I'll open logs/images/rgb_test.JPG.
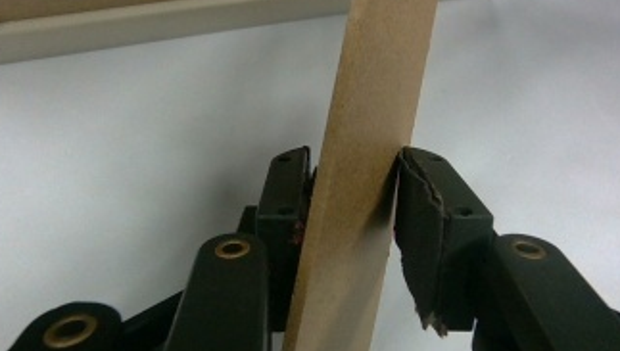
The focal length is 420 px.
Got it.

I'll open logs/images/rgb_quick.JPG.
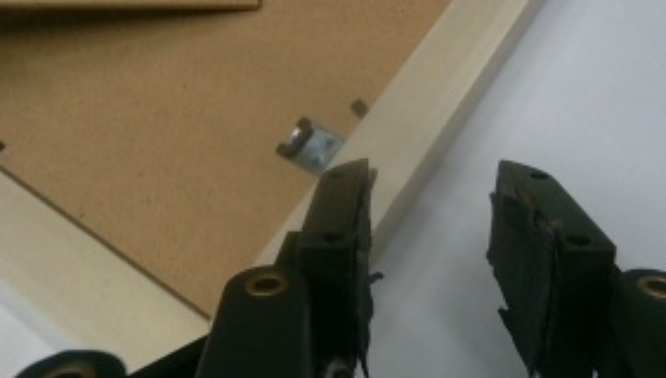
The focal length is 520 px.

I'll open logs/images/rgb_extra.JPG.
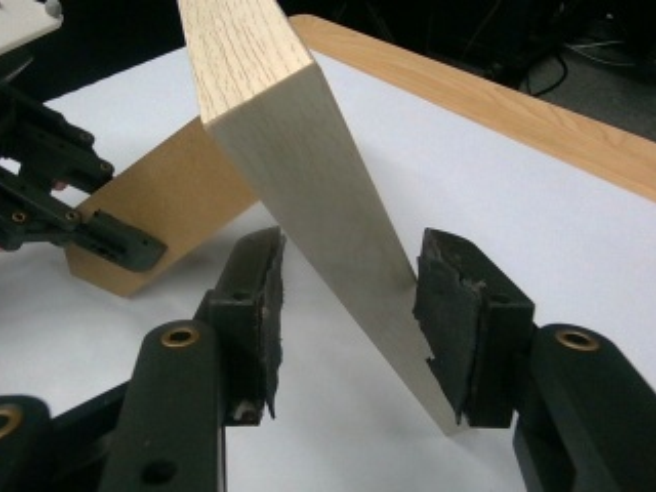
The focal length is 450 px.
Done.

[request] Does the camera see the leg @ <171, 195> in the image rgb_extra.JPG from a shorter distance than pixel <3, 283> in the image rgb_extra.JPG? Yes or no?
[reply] Yes
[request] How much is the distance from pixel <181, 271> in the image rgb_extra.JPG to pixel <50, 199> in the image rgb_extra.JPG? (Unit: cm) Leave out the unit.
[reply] 9.7
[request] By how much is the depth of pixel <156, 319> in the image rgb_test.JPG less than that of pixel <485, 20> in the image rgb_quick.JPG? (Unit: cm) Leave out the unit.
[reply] 9.8
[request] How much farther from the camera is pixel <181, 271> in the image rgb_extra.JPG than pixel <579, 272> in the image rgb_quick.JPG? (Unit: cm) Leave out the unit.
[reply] 22.2
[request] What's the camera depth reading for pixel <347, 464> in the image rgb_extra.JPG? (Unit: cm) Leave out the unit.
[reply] 20.8
